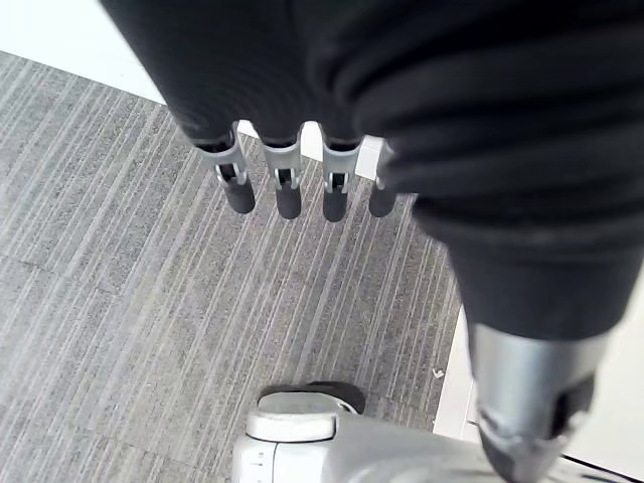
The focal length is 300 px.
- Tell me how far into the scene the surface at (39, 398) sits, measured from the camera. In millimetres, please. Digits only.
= 530
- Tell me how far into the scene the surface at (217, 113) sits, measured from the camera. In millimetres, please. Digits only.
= 92
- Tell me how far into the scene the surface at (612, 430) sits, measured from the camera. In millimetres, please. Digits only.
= 270
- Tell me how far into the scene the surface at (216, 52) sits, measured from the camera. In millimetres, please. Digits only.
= 69
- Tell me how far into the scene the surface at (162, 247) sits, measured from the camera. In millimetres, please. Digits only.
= 612
